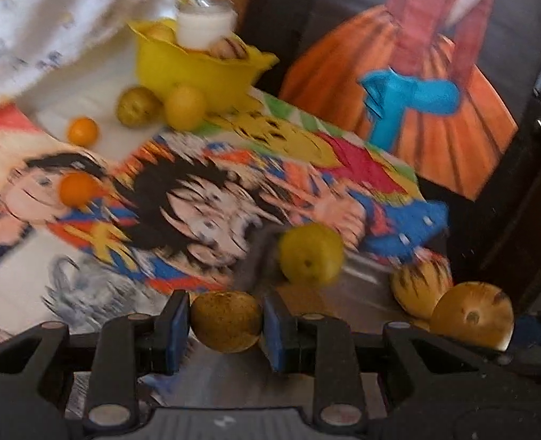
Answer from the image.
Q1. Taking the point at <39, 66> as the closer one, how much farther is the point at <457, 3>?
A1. Approx. 0.394 metres.

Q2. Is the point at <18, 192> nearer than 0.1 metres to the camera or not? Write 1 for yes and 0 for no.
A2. 0

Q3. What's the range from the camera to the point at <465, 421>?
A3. Approx. 0.056 metres.

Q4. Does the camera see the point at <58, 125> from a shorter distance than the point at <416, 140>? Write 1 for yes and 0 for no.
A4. 1

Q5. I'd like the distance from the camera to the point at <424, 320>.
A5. Approx. 0.325 metres.

